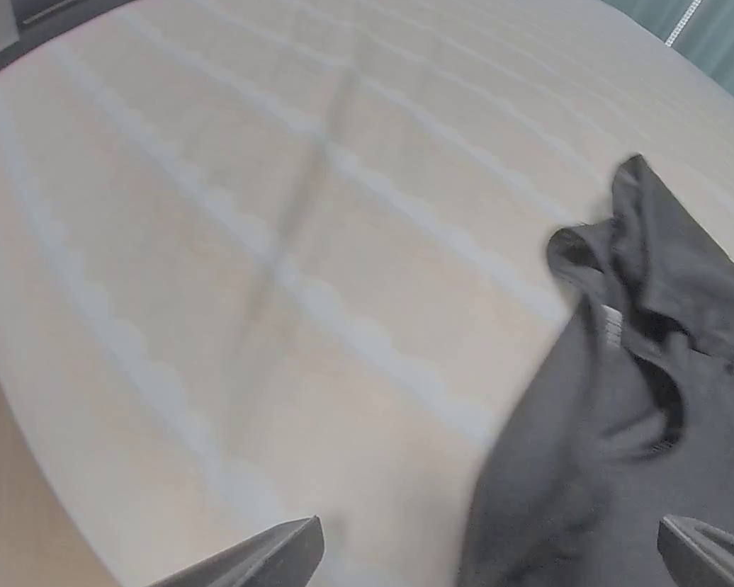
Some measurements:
In this photo, of the spot at (526,214) and the spot at (570,59), the more distant one is the spot at (570,59).
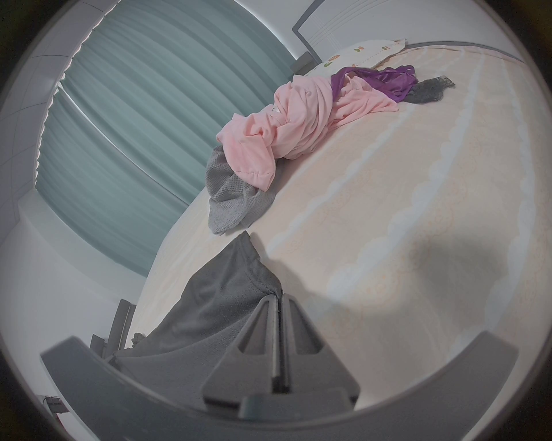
In this photo, of the spot at (329,128) and the spot at (182,248), the more distant one is the spot at (182,248).
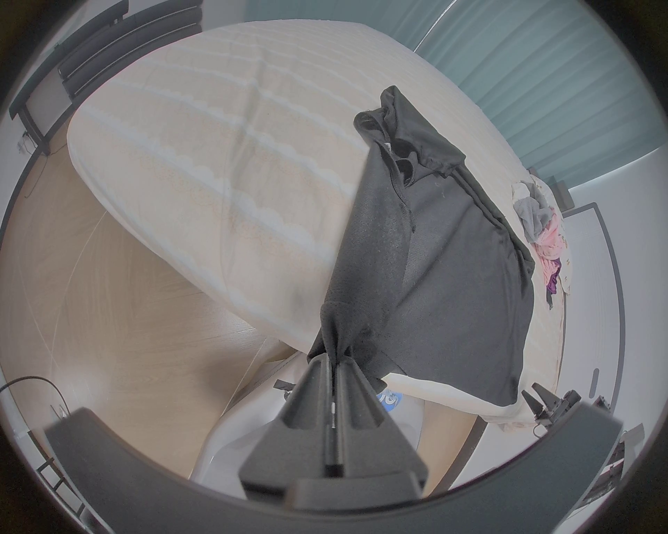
In this photo, of the spot at (410,413) and the spot at (304,322), the more distant one is the spot at (410,413).
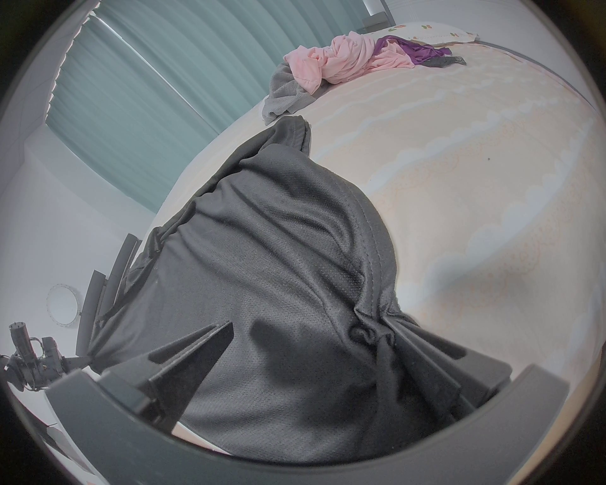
In this photo, of the spot at (350,212) and the spot at (230,101), the more distant one is the spot at (230,101).
